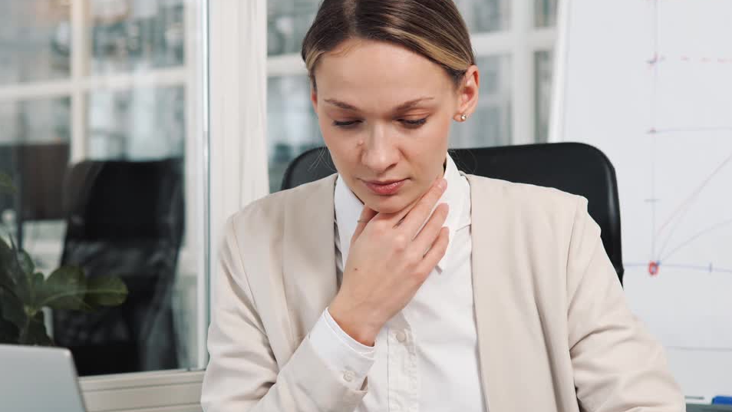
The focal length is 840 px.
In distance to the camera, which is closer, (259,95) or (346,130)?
(346,130)

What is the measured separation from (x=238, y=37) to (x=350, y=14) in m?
1.02

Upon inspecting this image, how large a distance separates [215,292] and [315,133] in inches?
24.2

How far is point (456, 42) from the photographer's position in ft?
3.51

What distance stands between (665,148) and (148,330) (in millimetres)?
1272

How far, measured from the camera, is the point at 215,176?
2.03m

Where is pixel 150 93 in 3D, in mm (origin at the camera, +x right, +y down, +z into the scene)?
(-534, -279, 2055)

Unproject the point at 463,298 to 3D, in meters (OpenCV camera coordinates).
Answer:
(0.13, 0.13, 1.14)

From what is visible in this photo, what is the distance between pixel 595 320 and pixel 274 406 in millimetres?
428

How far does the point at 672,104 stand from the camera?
1.72 metres

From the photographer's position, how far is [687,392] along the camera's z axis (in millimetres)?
1666

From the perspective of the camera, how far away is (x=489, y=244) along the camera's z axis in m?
1.14

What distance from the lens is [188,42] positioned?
6.76 ft

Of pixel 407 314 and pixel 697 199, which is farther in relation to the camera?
pixel 697 199

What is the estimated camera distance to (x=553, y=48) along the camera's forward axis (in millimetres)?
2225

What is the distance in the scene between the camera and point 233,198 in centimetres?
202

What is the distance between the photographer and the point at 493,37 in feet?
7.60

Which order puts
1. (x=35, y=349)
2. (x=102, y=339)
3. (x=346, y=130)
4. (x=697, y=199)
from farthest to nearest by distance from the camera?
(x=102, y=339), (x=697, y=199), (x=346, y=130), (x=35, y=349)

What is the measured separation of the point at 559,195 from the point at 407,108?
0.30 m

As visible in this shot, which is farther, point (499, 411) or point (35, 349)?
point (499, 411)

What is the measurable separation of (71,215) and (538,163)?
1.19 meters

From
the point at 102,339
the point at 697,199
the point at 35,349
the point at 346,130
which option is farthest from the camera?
the point at 102,339

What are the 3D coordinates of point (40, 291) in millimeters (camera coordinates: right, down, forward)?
(-751, 198, 1920)
